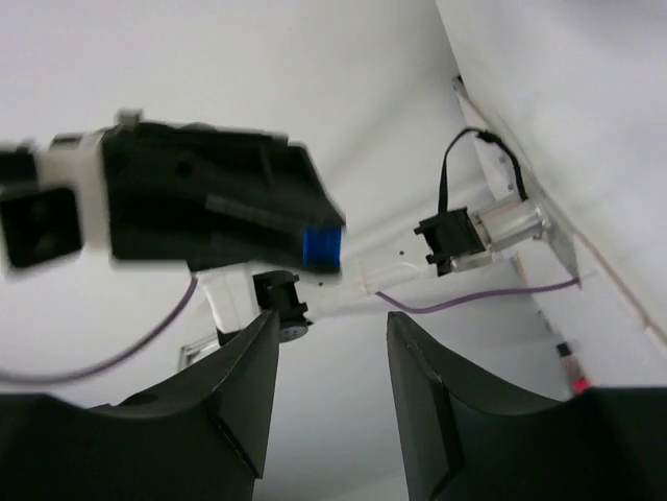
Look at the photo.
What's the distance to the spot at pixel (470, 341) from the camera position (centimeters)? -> 133
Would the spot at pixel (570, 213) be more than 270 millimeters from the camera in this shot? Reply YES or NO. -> YES
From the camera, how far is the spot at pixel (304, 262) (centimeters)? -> 18
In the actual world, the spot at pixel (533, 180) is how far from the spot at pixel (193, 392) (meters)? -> 0.56
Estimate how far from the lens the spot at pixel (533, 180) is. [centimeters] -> 54
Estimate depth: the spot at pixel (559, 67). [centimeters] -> 31
